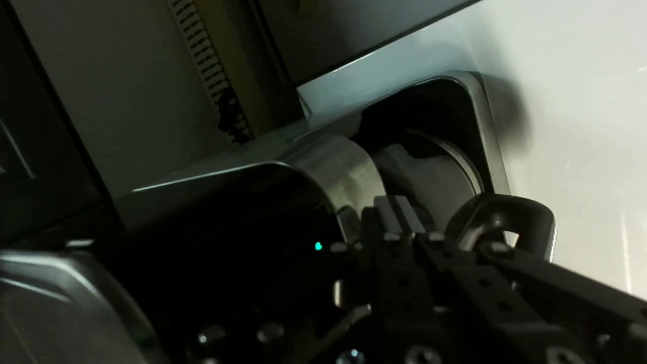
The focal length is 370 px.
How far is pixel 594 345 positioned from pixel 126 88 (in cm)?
58.7

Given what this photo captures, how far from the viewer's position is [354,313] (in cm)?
12.5

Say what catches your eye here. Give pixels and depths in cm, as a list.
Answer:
- carafe [429,174]: 35.6 cm

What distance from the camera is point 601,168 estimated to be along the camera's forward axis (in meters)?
0.362

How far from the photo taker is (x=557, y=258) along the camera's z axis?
42.1 centimetres

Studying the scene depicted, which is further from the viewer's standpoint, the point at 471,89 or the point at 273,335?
the point at 471,89

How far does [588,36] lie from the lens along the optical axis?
0.332 metres

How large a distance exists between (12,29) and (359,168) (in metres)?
0.471

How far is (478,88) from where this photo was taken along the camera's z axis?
382 mm

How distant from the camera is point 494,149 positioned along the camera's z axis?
15.34 inches

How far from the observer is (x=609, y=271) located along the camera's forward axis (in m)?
0.396

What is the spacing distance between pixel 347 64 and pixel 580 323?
45.0 centimetres

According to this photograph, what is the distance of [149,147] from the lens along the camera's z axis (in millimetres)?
539

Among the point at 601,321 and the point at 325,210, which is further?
the point at 325,210

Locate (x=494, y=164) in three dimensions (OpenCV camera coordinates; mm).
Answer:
(174, -20, 384)

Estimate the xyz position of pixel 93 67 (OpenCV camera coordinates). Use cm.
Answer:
(-31.2, -15.7, 49.9)

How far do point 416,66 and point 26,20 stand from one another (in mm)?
469

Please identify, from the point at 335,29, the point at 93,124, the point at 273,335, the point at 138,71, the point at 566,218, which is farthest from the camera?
the point at 335,29
